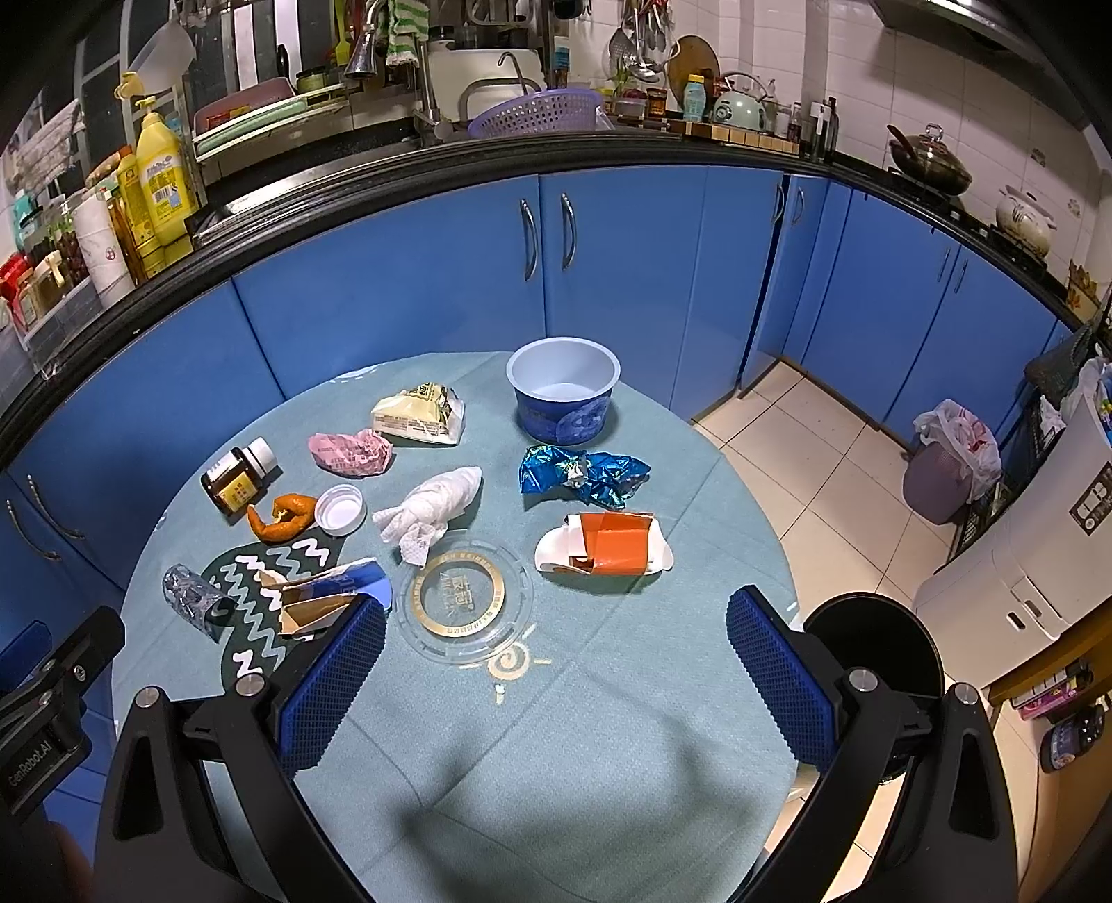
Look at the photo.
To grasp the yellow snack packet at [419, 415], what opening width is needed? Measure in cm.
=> 4.8
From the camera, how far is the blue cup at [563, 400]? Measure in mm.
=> 294
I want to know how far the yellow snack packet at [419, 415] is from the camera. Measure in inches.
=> 12.8
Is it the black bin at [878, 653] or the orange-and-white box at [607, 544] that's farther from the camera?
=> black bin
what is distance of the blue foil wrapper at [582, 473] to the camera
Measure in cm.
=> 28.2
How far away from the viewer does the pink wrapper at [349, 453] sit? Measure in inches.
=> 12.1
